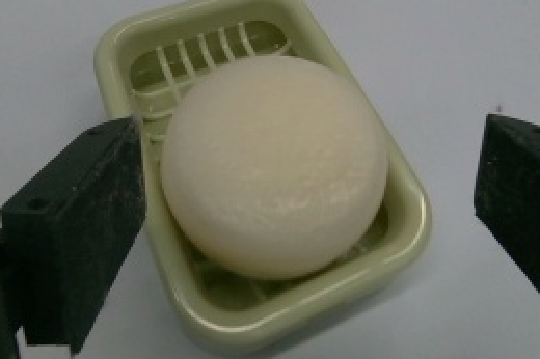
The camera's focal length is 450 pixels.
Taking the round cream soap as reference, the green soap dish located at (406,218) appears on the right side in the photo.
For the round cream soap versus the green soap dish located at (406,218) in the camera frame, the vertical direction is up.
